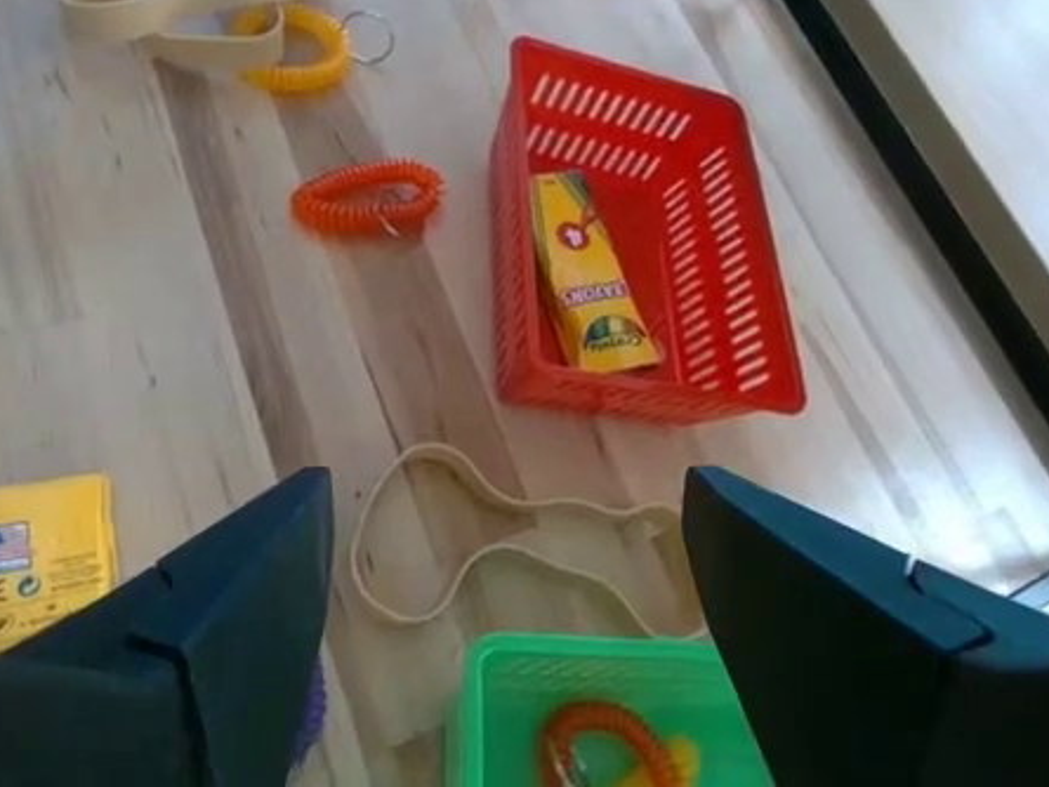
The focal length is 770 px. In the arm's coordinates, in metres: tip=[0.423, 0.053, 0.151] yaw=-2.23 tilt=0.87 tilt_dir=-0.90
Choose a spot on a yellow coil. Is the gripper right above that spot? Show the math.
Yellow coil: pixel (286, 78)
Going straight down, the gripper lands at: (348, 639)
Error right in the image ≈ -0.044 m
Error up in the image ≈ 0.224 m
Image right, in the arm's axes = (cos(yaw), sin(yaw)) = (cos(-2.23), sin(-2.23)) = (-0.612, -0.790)
Image up, in the arm's axes = (-sin(yaw), cos(yaw)) = (0.790, -0.612)
Move = error right × image right + error up × image up = -0.044 × (-0.612, -0.790) + 0.224 × (0.790, -0.612) = (0.204, -0.102) m
New position = tip + move = (0.423, 0.053) + (0.204, -0.102) = (0.627, -0.049) m
Distance to move = √(0.204² + (-0.102)²) = 0.228 m
Lined up (within 0.02 m)? 0.228 ≥ 0.02, so no
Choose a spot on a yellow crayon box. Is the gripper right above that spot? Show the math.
Yellow crayon box: pixel (602, 328)
Going straight down, the gripper lands at: (348, 639)
Error right in the image ≈ 0.093 m
Error up in the image ≈ 0.121 m
Image right, in the arm's axes = (cos(yaw), sin(yaw)) = (cos(-2.23), sin(-2.23)) = (-0.612, -0.790)
Image up, in the arm's axes = (-sin(yaw), cos(yaw)) = (0.790, -0.612)
Move = error right × image right + error up × image up = 0.093 × (-0.612, -0.790) + 0.121 × (0.790, -0.612) = (0.039, -0.148) m
New position = tip + move = (0.423, 0.053) + (0.039, -0.148) = (0.462, -0.095) m
Distance to move = √(0.039² + (-0.148)²) = 0.153 m
Lined up (within 0.02 m)? 0.153 ≥ 0.02, so no
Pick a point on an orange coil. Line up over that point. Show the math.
Orange coil: pixel (328, 210)
Going straight down, the gripper lands at: (348, 639)
Error right in the image ≈ -0.020 m
Error up in the image ≈ 0.160 m
Image right, in the arm's axes = (cos(yaw), sin(yaw)) = (cos(-2.23), sin(-2.23)) = (-0.612, -0.790)
Image up, in the arm's axes = (-sin(yaw), cos(yaw)) = (0.790, -0.612)
Move = error right × image right + error up × image up = -0.020 × (-0.612, -0.790) + 0.160 × (0.790, -0.612) = (0.139, -0.082) m
New position = tip + move = (0.423, 0.053) + (0.139, -0.082) = (0.562, -0.029) m
Distance to move = √(0.139² + (-0.082)²) = 0.161 m
Lined up to begin with (within 0.02 m)? 0.161 ≥ 0.02, so no
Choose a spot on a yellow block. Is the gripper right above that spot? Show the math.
Yellow block: pixel (41, 524)
Going straight down, the gripper lands at: (348, 639)
Error right in the image ≈ -0.094 m
Error up in the image ≈ 0.026 m
Image right, in the arm's axes = (cos(yaw), sin(yaw)) = (cos(-2.23), sin(-2.23)) = (-0.612, -0.790)
Image up, in the arm's axes = (-sin(yaw), cos(yaw)) = (0.790, -0.612)
Move = error right × image right + error up × image up = -0.094 × (-0.612, -0.790) + 0.026 × (0.790, -0.612) = (0.078, 0.058) m
New position = tip + move = (0.423, 0.053) + (0.078, 0.058) = (0.501, 0.111) m
Distance to move = √(0.078² + 0.058²) = 0.097 m
Lined up (within 0.02 m)? 0.097 ≥ 0.02, so no
